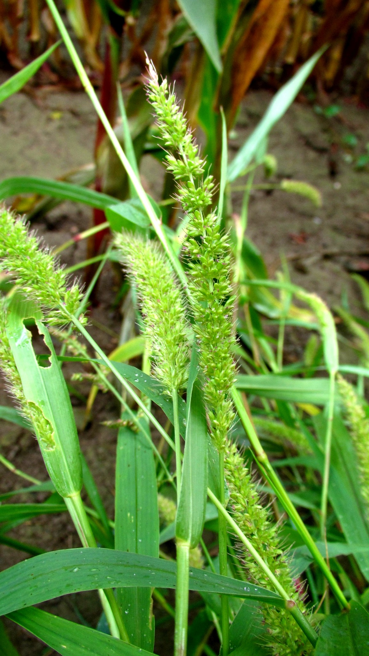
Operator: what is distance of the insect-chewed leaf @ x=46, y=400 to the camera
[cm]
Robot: 19.4 cm.
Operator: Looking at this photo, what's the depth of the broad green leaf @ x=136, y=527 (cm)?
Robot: The camera is 21.1 cm from the broad green leaf @ x=136, y=527.
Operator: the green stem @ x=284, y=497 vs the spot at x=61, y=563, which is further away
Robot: The farther one is the green stem @ x=284, y=497.
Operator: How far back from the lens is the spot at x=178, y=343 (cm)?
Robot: 18.3 cm, roughly.
